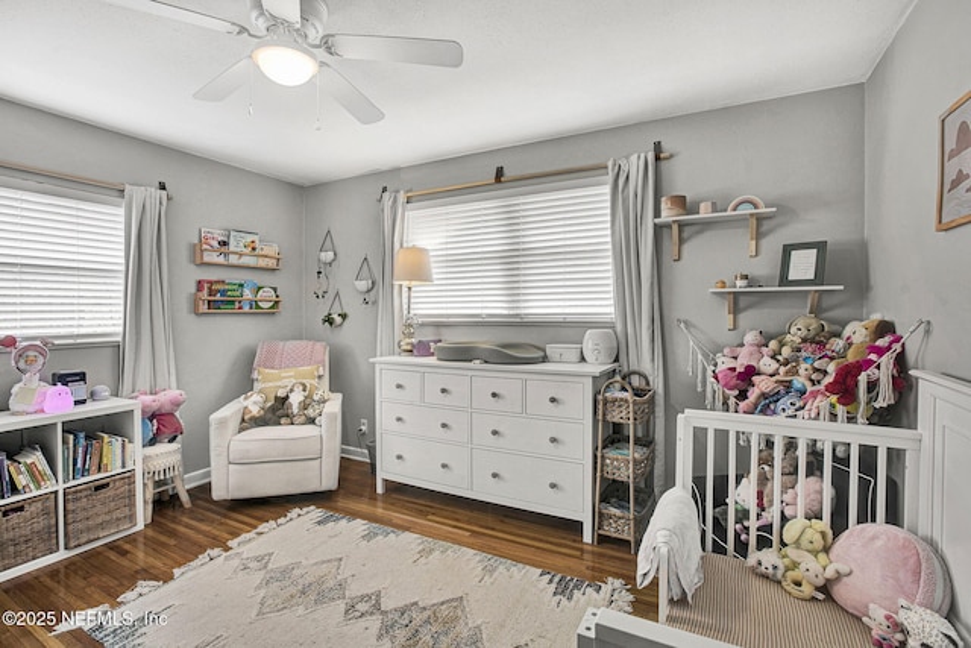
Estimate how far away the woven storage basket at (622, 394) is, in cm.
260.0
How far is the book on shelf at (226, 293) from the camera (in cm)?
367.4
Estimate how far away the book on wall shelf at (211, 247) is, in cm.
357.4
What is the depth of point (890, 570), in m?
1.330
